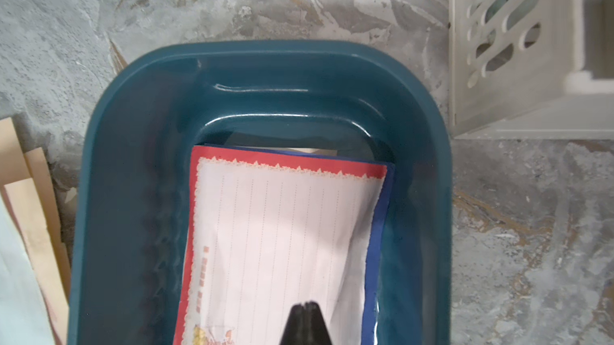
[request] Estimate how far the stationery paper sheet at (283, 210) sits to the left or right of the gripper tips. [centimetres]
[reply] Left 1.5 centimeters.
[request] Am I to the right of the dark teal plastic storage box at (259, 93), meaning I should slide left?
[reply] Yes.
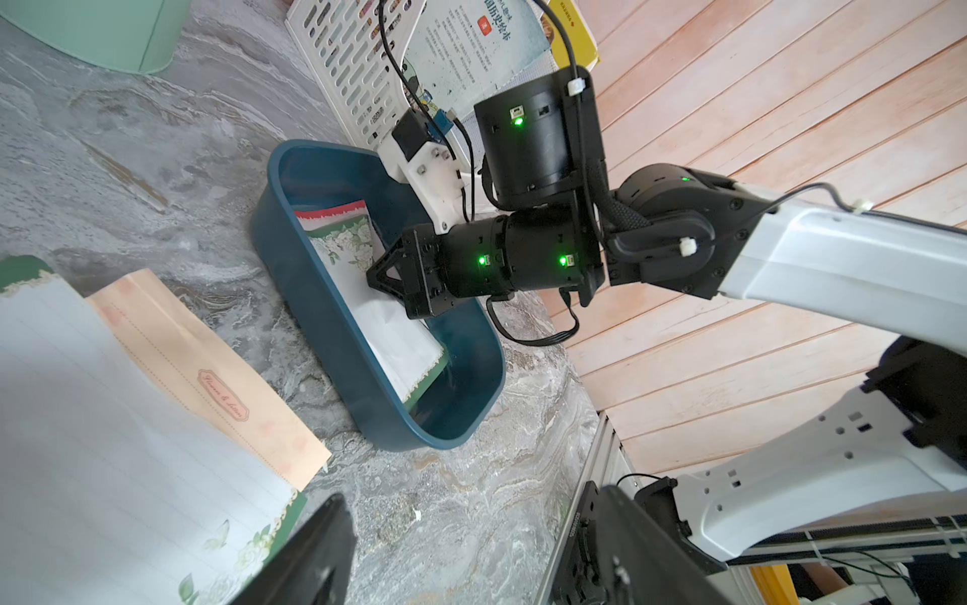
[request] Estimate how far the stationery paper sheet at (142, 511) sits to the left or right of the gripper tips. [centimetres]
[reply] Left 14.3 centimeters.
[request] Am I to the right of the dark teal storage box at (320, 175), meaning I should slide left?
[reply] Yes.
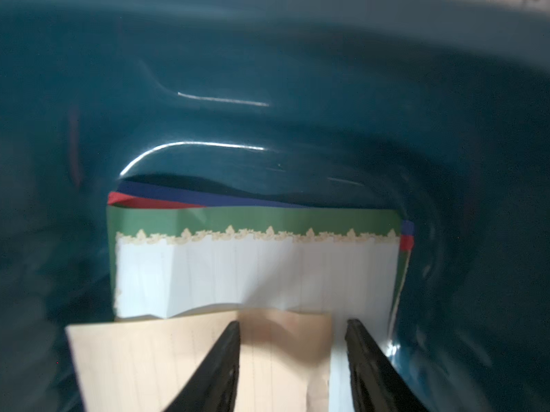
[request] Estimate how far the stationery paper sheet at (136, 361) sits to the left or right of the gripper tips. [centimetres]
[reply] Left 7.0 centimeters.
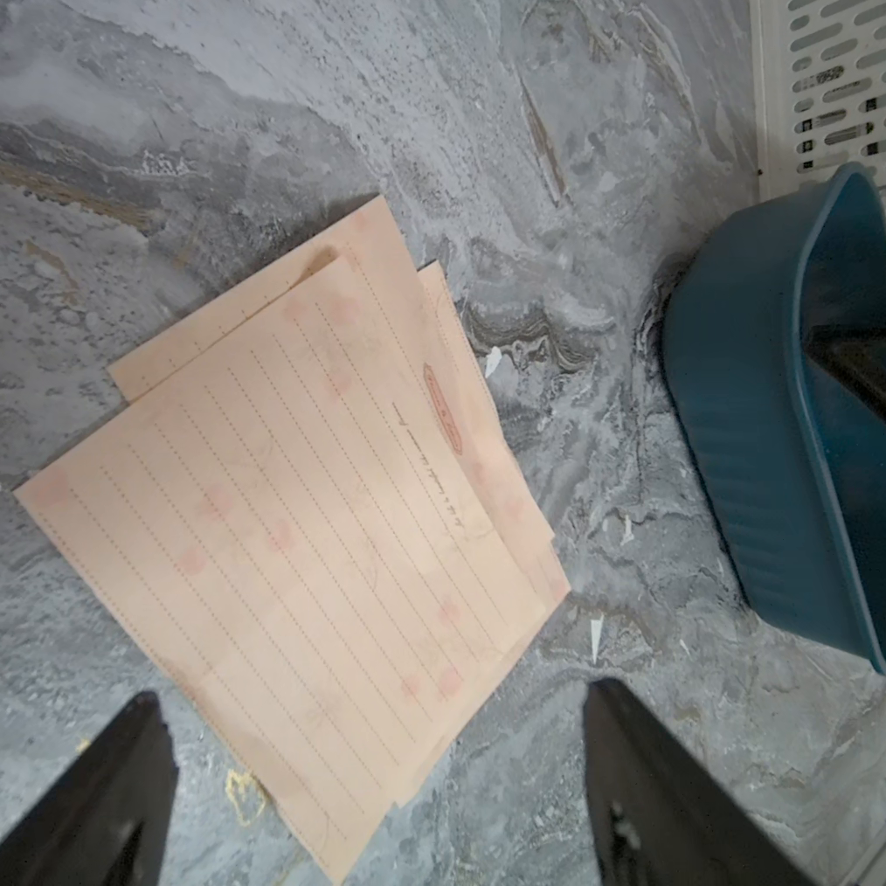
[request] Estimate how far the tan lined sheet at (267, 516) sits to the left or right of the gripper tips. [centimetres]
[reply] Left 3.2 centimeters.
